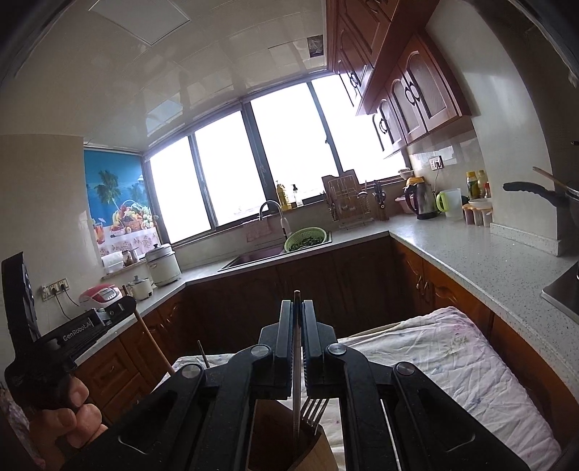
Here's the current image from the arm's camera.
(1) Estimate the camera's range to the white floral-speckled cloth at 452,366. No need to be exact.
Solution: It's 0.3 m away.
(2) How far is the point at 252,226 from me, looking through this camera? No need to be exact.
Solution: That's 1.9 m.
(3) Which is the more faraway one, the silver metal fork at 313,411 or the point at 313,116?
Solution: The point at 313,116 is further.
(4) Estimate, in the real 3D scene, the distance from the point at 206,251 to the white floral-speckled cloth at 452,366. No need to be exact.
Solution: 2.1 m or so.
